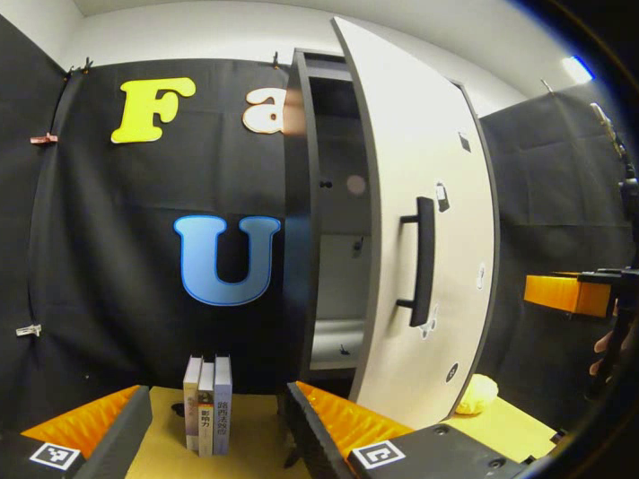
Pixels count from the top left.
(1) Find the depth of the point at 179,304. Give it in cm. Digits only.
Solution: 78.3
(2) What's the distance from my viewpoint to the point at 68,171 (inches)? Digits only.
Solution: 25.4
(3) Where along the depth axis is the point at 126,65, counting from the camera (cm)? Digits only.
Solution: 74.8
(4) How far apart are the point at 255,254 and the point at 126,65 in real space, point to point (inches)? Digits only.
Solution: 39.2
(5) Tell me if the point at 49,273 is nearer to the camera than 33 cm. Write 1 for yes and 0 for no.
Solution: 0
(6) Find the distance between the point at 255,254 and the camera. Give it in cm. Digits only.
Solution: 86.2
